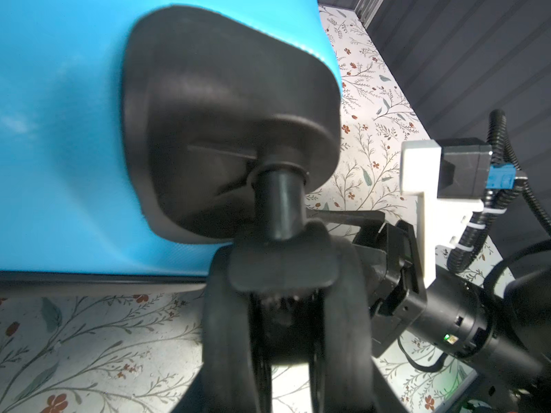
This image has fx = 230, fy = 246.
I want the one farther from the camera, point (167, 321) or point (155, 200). Point (167, 321)
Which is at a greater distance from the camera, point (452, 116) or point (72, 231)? Point (452, 116)
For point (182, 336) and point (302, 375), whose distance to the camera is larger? Point (182, 336)
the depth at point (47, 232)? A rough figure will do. 8 centimeters
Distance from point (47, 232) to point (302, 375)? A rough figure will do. 9 centimeters
